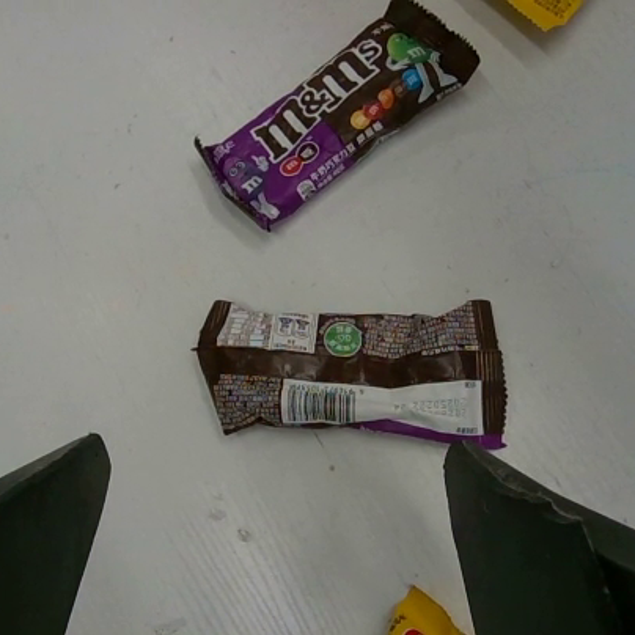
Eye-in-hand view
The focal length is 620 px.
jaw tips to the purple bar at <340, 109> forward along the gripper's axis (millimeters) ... 195
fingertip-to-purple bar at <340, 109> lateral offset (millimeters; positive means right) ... +23
